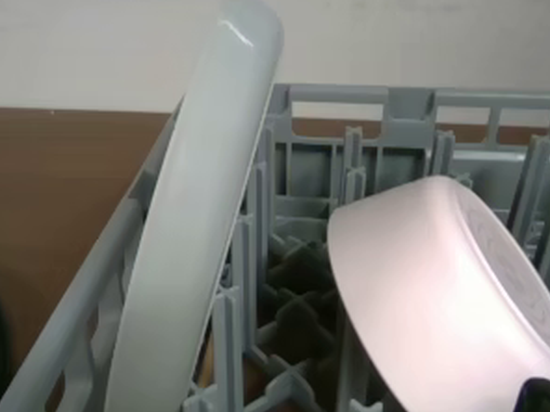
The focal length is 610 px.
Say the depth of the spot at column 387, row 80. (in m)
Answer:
0.604 m.
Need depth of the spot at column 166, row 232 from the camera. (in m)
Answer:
0.175 m.
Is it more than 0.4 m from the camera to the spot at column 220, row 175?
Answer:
No.
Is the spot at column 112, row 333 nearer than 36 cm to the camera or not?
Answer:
Yes.
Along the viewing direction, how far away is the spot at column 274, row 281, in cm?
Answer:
37.2 cm.
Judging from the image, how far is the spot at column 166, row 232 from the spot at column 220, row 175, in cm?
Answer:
2.3 cm.
